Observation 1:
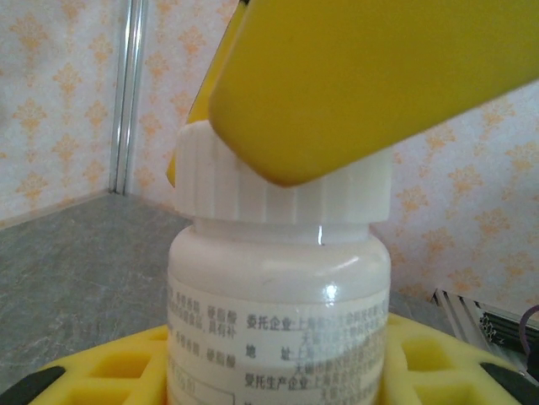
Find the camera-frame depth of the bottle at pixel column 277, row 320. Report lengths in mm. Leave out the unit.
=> 50
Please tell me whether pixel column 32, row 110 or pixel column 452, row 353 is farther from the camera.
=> pixel column 32, row 110
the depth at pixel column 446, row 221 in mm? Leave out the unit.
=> 614
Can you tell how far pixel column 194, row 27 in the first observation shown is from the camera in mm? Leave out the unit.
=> 650
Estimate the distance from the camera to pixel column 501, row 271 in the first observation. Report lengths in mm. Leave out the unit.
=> 610
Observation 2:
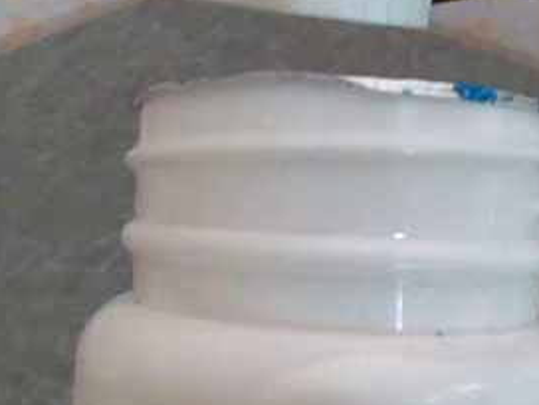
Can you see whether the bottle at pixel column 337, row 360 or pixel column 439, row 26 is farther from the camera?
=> pixel column 439, row 26
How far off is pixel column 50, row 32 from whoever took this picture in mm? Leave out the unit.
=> 652
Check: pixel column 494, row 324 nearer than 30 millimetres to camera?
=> No
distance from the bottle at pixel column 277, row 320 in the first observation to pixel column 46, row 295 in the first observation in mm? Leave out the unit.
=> 445
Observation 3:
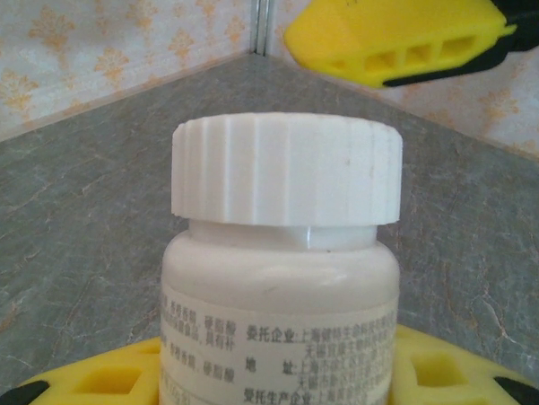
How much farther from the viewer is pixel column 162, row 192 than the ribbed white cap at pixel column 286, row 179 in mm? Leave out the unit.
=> 335
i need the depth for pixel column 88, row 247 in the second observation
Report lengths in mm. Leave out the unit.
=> 423
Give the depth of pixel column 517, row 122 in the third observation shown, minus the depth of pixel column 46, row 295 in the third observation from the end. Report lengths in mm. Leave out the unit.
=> 172
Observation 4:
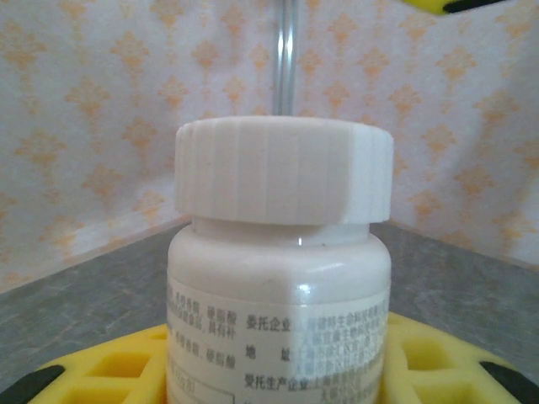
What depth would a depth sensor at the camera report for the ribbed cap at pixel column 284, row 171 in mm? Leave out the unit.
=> 48
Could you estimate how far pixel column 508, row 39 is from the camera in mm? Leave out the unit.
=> 484
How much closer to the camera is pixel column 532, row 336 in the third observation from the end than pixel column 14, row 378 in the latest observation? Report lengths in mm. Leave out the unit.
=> 239
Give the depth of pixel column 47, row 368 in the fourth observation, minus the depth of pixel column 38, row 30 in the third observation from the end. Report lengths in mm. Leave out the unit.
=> -590
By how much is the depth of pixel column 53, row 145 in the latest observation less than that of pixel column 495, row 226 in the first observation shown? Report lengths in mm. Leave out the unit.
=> 145
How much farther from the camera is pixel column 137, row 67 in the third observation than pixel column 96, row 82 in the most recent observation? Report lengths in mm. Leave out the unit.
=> 115
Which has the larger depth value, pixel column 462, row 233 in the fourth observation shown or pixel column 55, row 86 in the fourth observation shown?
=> pixel column 462, row 233 in the fourth observation shown
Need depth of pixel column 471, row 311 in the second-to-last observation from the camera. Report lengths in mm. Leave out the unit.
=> 311
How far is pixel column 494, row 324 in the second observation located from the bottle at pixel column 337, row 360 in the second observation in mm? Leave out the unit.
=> 13
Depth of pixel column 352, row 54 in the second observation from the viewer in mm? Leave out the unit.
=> 632
